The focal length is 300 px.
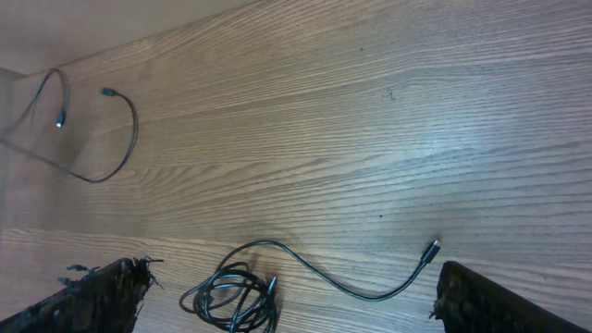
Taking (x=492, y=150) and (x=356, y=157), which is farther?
(x=356, y=157)

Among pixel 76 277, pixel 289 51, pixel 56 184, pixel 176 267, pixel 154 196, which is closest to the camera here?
pixel 289 51

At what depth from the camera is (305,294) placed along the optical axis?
1.304ft

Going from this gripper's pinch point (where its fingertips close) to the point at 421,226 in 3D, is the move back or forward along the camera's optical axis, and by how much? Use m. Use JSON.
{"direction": "forward", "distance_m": 0.252}

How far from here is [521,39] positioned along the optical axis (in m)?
0.321

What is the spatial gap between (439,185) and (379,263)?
116mm

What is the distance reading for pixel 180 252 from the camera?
493mm

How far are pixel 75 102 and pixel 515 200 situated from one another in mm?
808

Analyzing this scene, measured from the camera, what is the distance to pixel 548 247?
29.7 centimetres

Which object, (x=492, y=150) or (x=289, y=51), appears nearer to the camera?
(x=492, y=150)

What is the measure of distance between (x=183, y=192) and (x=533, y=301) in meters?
0.478

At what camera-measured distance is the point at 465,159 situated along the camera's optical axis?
1.094ft

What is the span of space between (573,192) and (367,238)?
0.685 ft

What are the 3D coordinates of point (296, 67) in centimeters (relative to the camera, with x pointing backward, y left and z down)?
(-43.3, -0.4, -14.1)

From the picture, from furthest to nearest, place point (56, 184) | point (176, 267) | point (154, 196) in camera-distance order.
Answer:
point (56, 184) → point (154, 196) → point (176, 267)

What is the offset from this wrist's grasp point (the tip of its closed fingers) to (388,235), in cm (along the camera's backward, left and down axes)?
(-26.6, -11.4, 5.0)

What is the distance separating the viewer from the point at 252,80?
0.463 m

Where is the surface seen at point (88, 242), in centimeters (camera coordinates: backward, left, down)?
(-59.4, 41.0, 15.6)

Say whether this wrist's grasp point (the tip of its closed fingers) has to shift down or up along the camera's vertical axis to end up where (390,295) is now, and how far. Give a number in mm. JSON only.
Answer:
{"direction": "down", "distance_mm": 119}

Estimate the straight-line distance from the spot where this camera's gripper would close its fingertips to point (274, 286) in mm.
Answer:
350

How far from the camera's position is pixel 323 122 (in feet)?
1.340

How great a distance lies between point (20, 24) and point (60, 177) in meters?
0.303

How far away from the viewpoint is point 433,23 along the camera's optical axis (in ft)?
1.180

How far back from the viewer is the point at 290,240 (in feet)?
1.355

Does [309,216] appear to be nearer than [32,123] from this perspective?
Yes

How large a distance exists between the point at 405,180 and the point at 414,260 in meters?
0.093

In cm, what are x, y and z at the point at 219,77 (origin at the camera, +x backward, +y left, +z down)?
(-49.0, 12.0, -14.3)
